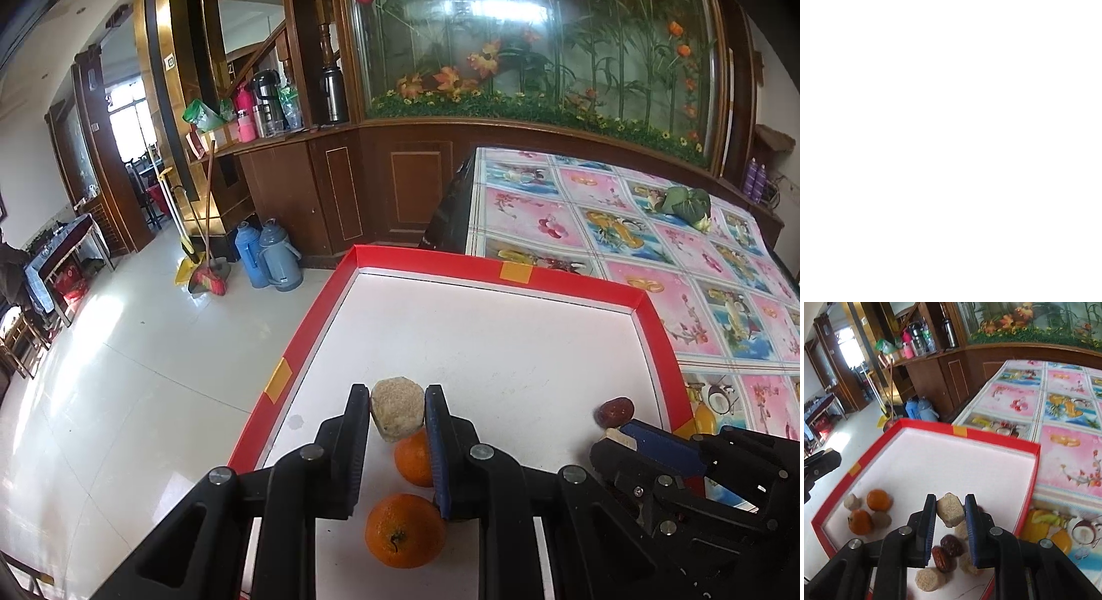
> The white foam floor at pixel (1031, 466) or the surface at (840, 363), farther from camera?
the surface at (840, 363)
> The surface at (822, 488) or the surface at (848, 346), farther from camera?
the surface at (848, 346)
> The surface at (857, 367) or the surface at (911, 401), farther from camera?
the surface at (857, 367)
> Checking: how far is the surface at (899, 467) from my camera right now in metres?
approximately 0.25 m
> Could you estimate how far the surface at (839, 487) is from the camera in metres?
approximately 0.22 m
> Estimate the true distance between the surface at (911, 401) and the surface at (848, 346). Measure in metres.
approximately 3.29 m
